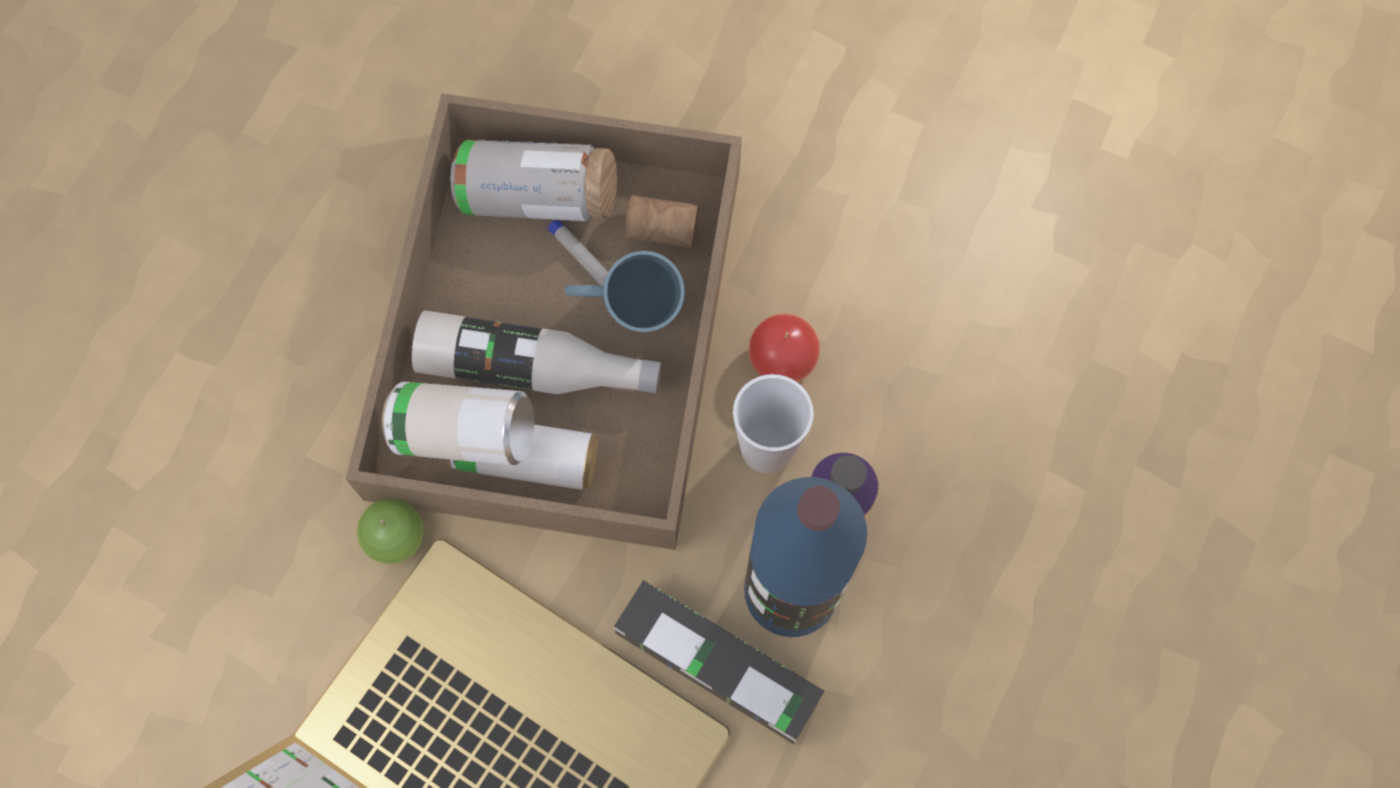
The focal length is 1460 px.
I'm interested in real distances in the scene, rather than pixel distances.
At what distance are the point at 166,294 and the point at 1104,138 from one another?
0.97 metres

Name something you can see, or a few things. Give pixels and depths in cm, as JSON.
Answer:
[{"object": "marker", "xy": [578, 251], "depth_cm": 144.7}, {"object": "bottle", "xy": [803, 555], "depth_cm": 109.8}]

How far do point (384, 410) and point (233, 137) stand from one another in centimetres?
40.4

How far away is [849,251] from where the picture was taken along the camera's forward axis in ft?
4.82

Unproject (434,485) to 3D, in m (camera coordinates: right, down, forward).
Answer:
(-0.238, 0.082, 1.309)

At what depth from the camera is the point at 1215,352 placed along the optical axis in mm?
1435

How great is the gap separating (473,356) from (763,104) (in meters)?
0.42

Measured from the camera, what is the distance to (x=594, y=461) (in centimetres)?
137.4

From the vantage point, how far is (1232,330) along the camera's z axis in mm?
1443

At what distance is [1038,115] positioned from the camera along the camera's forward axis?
152.0cm

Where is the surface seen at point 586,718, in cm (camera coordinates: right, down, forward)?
(-10.2, 29.0, 130.5)

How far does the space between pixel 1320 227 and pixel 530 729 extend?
92.8 centimetres

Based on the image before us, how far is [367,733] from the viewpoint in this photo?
129.8 centimetres

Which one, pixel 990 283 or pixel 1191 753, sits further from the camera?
pixel 990 283

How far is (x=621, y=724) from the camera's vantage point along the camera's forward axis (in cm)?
130.3

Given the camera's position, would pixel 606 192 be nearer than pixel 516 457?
No

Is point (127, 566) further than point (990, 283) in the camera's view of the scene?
No

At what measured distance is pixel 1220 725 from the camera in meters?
1.32
